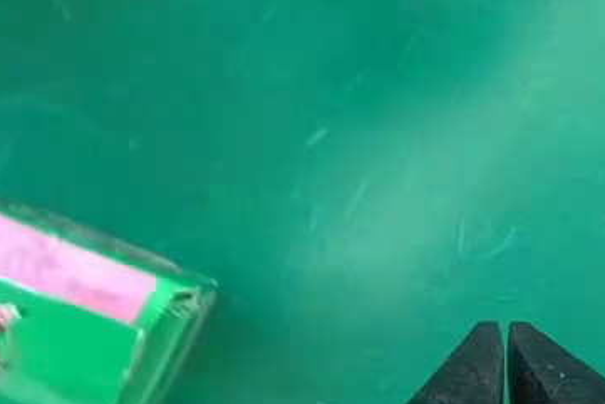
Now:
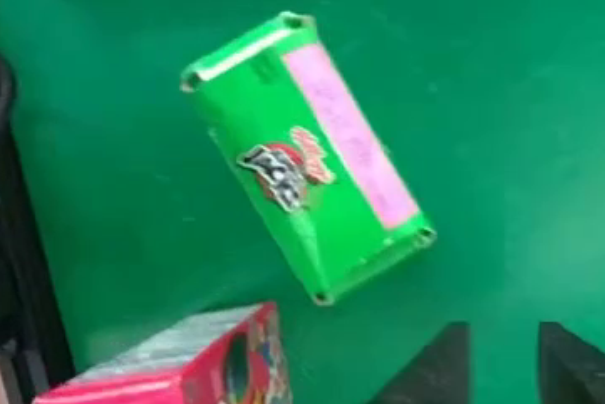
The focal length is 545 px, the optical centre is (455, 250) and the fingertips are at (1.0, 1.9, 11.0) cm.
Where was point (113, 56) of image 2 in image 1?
out of view
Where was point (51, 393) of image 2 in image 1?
out of view
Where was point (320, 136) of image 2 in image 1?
out of view
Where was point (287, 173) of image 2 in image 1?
out of view
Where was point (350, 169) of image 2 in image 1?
[33, 286]
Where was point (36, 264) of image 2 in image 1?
out of view
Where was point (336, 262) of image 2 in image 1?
[97, 396]
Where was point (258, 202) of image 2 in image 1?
out of view
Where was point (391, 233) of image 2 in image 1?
[140, 323]
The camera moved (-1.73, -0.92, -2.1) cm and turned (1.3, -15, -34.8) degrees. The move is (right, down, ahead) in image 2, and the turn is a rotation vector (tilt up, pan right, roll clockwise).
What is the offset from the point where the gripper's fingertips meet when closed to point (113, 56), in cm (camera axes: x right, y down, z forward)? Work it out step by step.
In image 1: out of view, so can't triangulate
Depth ≈ 25.2 cm
Right of the camera ≈ -16.1 cm
Down from the camera ≈ -9.1 cm
Offset = (right, down, depth) − fingertips = (-16.1, -9.1, 25.2) − (1.0, 1.9, 11.0) = (-17.1, -11.0, 14.2) cm
Between the fingers? no
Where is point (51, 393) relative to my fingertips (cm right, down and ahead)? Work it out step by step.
In image 1: out of view, so can't triangulate
Depth ≈ 15.7 cm
Right of the camera ≈ -11.8 cm
Down from the camera ≈ 4.2 cm
Offset = (right, down, depth) − fingertips = (-11.8, 4.2, 15.7) − (1.0, 1.9, 11.0) = (-12.8, 2.3, 4.7) cm
Between the fingers? no
